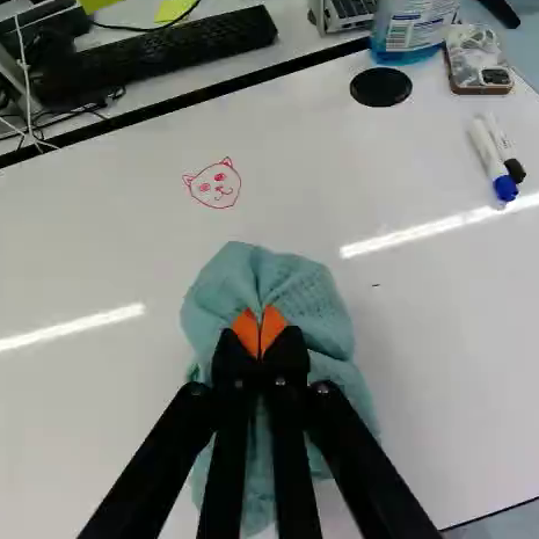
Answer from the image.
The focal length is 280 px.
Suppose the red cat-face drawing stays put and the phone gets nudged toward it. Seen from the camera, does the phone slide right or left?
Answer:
Left
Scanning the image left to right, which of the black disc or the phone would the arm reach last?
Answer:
The phone
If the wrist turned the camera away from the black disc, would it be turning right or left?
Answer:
Left
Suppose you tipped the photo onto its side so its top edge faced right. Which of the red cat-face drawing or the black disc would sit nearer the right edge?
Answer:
The black disc
